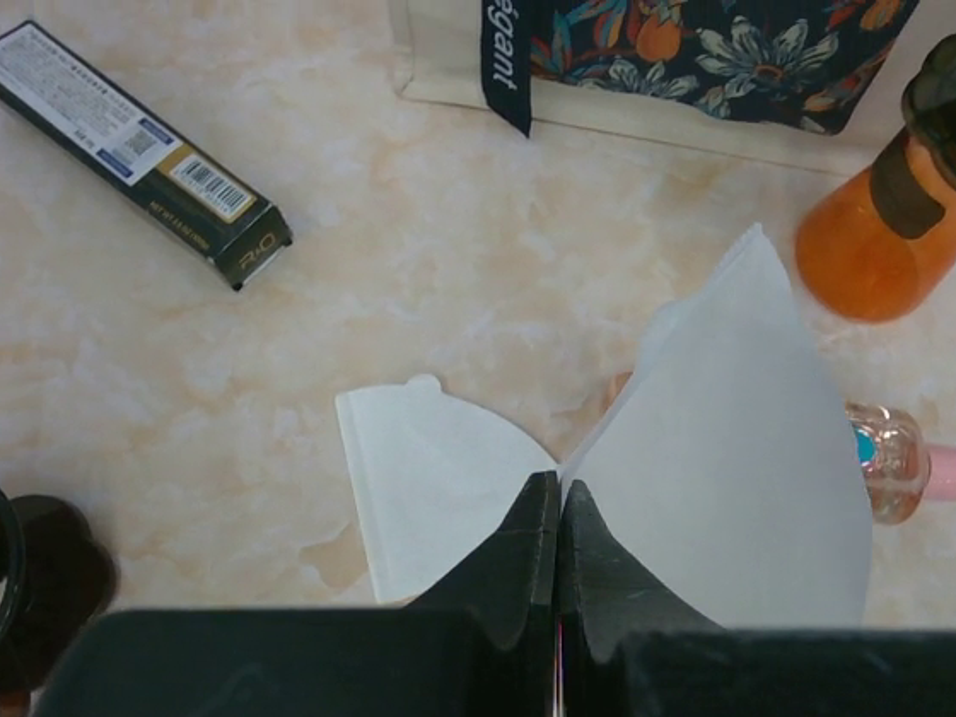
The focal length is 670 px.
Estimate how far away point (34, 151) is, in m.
0.39
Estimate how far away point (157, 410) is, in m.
0.35
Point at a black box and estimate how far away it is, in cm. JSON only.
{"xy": [128, 145], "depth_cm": 35.1}
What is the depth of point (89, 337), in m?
0.36
